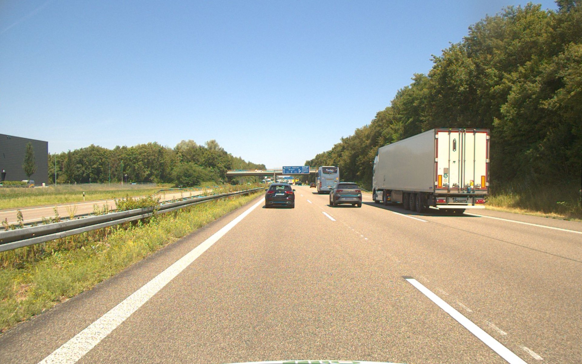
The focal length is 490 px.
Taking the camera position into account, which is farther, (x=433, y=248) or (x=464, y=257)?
(x=433, y=248)

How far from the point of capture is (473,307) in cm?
617

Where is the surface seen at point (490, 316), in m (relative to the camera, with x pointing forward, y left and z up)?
(5.79, -2.30, -1.55)

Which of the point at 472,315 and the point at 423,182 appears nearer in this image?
the point at 472,315

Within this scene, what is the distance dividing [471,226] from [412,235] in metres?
4.40

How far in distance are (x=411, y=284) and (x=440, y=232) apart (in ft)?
27.0

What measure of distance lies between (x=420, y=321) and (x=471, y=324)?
55 cm

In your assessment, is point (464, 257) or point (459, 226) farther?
point (459, 226)

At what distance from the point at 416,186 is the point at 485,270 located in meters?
17.8

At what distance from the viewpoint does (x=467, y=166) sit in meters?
22.1

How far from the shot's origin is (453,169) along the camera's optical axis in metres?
22.1

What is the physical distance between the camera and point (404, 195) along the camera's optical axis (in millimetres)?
28994

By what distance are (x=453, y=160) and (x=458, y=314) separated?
17.3 m

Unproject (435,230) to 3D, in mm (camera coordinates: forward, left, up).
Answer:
(15866, -4538, -1599)

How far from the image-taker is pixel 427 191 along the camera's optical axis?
24.5 meters

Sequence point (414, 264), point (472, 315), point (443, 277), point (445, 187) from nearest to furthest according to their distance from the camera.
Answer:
1. point (472, 315)
2. point (443, 277)
3. point (414, 264)
4. point (445, 187)

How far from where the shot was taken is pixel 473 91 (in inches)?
1806

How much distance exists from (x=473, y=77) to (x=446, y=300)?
42.9m

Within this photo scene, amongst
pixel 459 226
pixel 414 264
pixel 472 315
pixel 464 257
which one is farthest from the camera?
pixel 459 226

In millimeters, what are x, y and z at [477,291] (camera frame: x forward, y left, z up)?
(7001, -2606, -1537)

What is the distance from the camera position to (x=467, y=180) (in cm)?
2216

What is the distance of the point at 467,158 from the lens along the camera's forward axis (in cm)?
2216

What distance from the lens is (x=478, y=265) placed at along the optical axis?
9.44m
